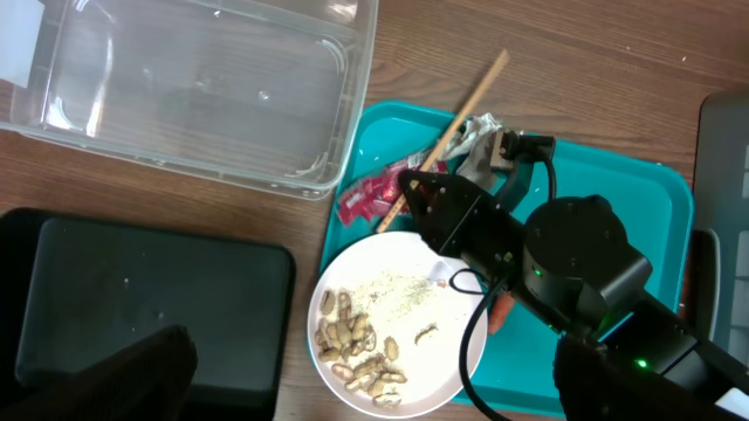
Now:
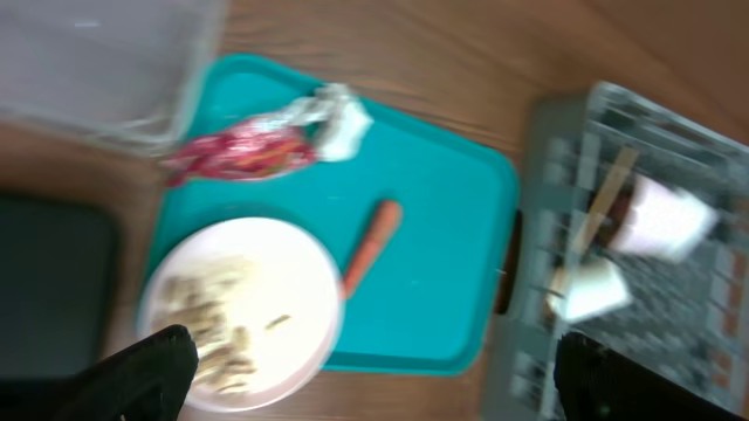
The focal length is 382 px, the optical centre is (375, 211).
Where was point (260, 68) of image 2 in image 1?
[402, 111]
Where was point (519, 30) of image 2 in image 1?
[681, 25]
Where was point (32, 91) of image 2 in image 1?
[233, 155]
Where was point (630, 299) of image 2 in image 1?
out of view
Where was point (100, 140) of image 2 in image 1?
[277, 189]
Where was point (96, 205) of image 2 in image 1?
[276, 243]
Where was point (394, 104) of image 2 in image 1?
[535, 128]
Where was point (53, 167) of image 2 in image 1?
[246, 213]
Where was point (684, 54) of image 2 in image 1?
out of view
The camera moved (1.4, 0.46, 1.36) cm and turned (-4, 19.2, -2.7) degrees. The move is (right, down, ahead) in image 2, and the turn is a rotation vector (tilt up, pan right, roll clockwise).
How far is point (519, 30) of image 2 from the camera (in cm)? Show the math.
In image 1: (681, 25)
Lens distortion: small
Corrected for the turn = (681, 25) rotated by (4, -19.2, 2.7) degrees = (523, 38)
Parallax in y = 38 - 30 = 8 px, too small to triangulate
Depth by eye ≈ 53.2 cm
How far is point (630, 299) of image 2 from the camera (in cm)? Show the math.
In image 1: out of view, so can't triangulate
Depth by eye ≈ 65.3 cm
